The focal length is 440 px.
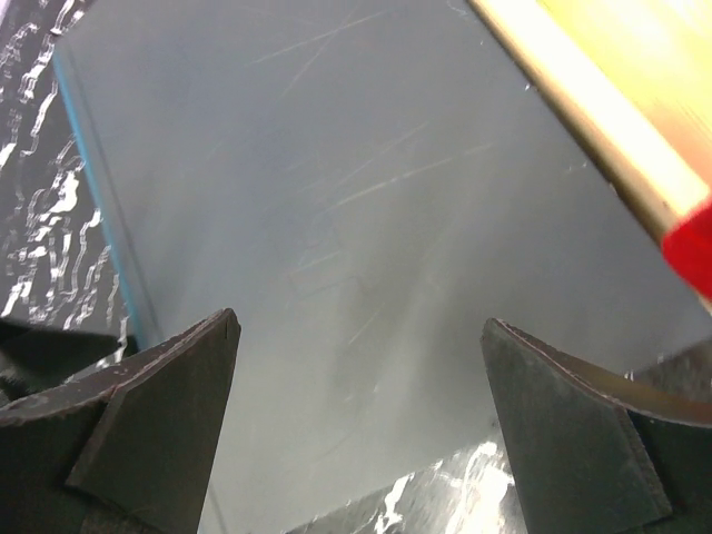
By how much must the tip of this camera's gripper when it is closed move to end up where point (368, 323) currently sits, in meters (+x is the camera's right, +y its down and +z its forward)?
(0.006, 0.008, 0.085)

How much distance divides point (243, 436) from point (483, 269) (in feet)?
0.546

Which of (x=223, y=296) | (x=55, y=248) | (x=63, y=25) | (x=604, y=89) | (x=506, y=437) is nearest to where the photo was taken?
(x=506, y=437)

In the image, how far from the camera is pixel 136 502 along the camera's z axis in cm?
8.4

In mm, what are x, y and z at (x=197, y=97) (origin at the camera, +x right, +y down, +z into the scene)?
(-116, -124, 307)

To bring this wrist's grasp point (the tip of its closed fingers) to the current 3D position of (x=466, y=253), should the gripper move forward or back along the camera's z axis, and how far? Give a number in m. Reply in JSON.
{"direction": "forward", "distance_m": 0.070}

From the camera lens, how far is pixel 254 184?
0.908ft

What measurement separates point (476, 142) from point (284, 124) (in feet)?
0.400

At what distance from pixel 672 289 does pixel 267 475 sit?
0.730 ft

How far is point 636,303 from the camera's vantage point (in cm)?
18.8

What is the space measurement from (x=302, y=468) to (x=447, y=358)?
101 millimetres

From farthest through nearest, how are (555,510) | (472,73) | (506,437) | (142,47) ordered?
(142,47) > (472,73) > (506,437) > (555,510)

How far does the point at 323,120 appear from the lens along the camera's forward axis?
0.264 metres

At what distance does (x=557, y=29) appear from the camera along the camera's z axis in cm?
20.9

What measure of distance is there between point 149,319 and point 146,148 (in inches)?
5.00

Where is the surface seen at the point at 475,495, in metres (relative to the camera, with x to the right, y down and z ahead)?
(0.064, 0.125, 0.241)

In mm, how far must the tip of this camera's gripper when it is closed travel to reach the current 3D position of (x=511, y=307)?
94

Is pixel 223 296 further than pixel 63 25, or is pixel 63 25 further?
pixel 63 25

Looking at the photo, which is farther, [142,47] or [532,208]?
[142,47]

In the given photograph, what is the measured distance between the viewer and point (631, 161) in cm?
19.0

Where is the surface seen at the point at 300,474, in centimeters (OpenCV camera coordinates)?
(-3.2, 11.1, 23.7)

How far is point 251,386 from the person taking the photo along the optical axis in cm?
25.6

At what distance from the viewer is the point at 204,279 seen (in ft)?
0.923

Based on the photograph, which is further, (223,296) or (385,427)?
(223,296)

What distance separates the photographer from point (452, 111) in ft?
0.764

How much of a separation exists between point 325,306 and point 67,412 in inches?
7.07

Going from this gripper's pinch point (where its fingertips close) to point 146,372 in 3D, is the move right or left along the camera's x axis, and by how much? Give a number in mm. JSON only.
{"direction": "left", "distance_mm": 44}
